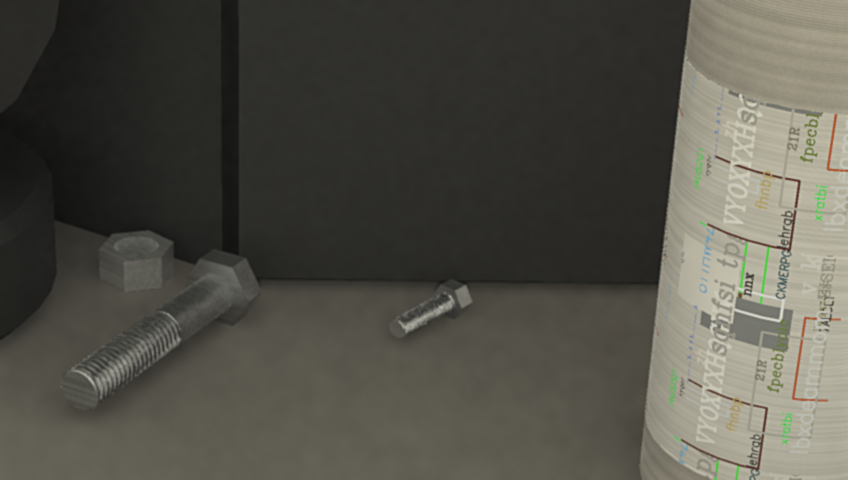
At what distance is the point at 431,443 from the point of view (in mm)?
466

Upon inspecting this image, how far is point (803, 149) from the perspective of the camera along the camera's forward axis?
0.39 meters

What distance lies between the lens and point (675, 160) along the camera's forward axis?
420mm

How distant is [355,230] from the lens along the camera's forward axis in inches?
21.03

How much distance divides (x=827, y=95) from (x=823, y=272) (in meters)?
0.04

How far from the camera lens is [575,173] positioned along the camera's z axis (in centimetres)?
53.0

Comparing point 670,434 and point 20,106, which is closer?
point 670,434

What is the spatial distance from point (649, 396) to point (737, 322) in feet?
0.15

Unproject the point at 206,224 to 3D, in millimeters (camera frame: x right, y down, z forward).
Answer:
(-65, -5, 543)

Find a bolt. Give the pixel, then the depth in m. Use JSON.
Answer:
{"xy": [439, 306], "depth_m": 0.521}

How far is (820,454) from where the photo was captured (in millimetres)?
419

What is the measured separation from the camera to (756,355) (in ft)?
1.35

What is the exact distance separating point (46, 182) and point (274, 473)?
126mm

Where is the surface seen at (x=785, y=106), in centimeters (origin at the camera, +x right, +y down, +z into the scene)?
(7.7, -2.8, 38.5)

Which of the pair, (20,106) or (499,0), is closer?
(499,0)

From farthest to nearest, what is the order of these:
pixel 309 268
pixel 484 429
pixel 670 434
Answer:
1. pixel 309 268
2. pixel 484 429
3. pixel 670 434

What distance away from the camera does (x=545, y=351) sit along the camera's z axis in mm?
513

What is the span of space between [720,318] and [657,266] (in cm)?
13.3
